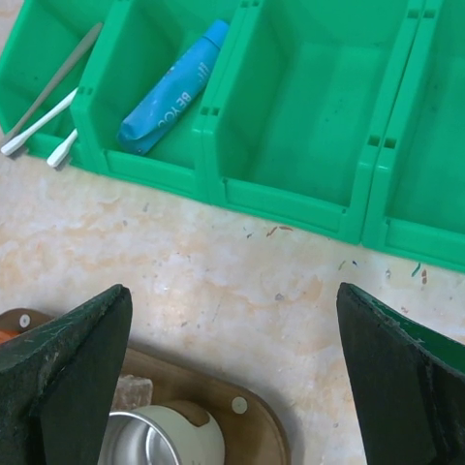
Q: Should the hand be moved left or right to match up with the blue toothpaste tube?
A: left
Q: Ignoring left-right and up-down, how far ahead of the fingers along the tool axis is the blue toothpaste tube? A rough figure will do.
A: about 250 mm
